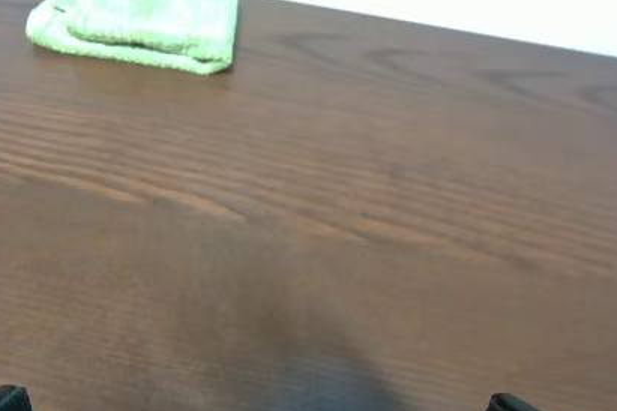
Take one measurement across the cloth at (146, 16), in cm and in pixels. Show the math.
Actual size ≈ 16.5 cm
Edges: (40, 5), (234, 26)
Size in pixels = √((234 - 40)² + (26 - 5)²) = 195 px
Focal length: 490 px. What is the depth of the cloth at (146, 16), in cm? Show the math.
Depth = focal length · actual size / size in pixels = 490 · 16.5 / 195 = 41.5 cm
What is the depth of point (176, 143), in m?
0.340
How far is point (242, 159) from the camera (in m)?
0.335
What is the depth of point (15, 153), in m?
0.315
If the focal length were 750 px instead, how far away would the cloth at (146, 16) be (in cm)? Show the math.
Depth = focal length · actual size / size in pixels = 750 · 16.5 / 195 = 63.5 cm
